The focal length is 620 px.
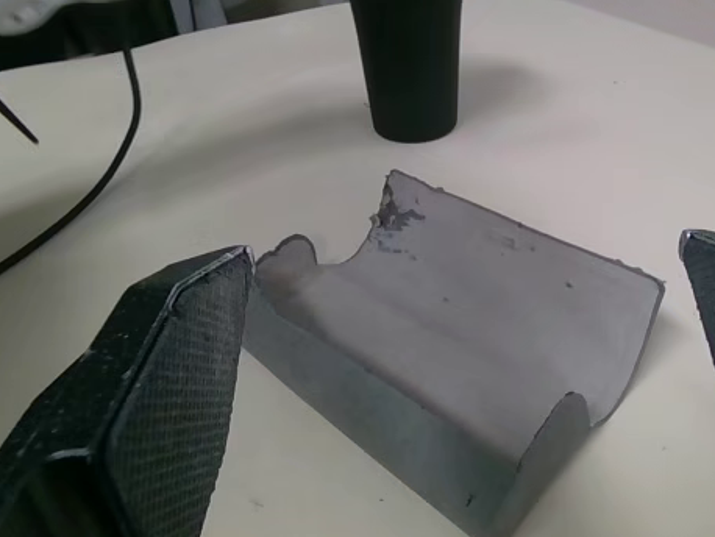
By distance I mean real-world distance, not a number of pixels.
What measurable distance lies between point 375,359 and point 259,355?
4.7cm

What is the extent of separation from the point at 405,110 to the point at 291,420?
0.744ft

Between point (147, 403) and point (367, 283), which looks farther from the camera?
point (367, 283)

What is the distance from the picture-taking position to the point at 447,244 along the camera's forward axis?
0.294 meters

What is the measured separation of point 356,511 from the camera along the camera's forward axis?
0.210 m

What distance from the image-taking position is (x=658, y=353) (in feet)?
0.792

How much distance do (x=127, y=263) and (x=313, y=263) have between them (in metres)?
0.106

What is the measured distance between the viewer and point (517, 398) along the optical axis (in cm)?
23.1

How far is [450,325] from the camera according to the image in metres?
0.267

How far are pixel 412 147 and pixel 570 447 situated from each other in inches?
9.74

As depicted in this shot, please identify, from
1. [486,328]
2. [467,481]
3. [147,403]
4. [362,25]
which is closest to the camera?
[147,403]

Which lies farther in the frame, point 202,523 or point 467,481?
point 467,481

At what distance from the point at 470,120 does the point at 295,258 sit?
0.194m

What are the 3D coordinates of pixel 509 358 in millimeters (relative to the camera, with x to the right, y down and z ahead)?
(62, 36, 248)

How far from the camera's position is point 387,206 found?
318mm

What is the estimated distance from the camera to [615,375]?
233mm

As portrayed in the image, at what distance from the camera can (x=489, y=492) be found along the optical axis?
18.2 cm

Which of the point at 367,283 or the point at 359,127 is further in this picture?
the point at 359,127

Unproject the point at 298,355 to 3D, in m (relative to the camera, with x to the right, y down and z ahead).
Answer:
(-0.022, 0.033, 0.240)

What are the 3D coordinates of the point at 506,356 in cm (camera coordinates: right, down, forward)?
(6.1, 3.6, 24.9)

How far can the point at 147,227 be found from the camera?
0.365m

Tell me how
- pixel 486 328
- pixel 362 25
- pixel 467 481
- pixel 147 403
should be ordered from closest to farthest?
pixel 147 403 → pixel 467 481 → pixel 486 328 → pixel 362 25
